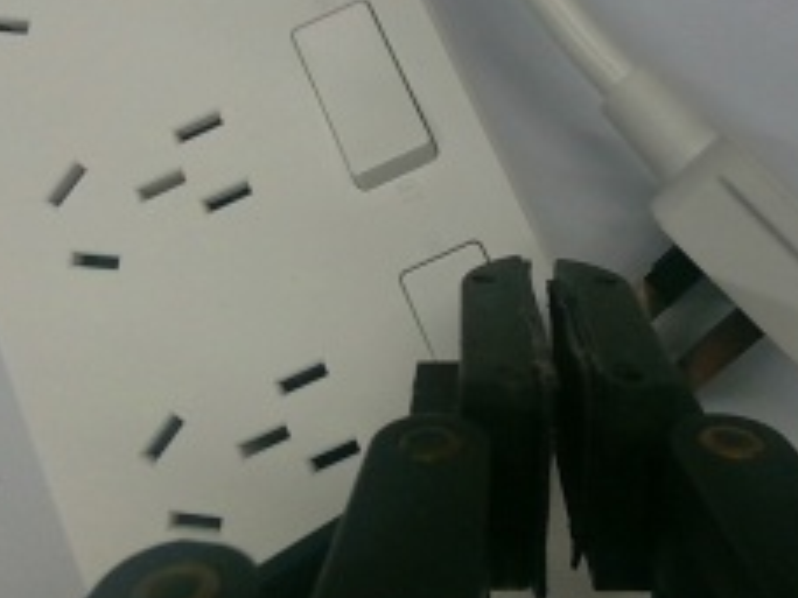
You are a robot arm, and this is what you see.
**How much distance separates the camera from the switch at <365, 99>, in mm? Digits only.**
120

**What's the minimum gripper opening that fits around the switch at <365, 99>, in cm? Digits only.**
1.3

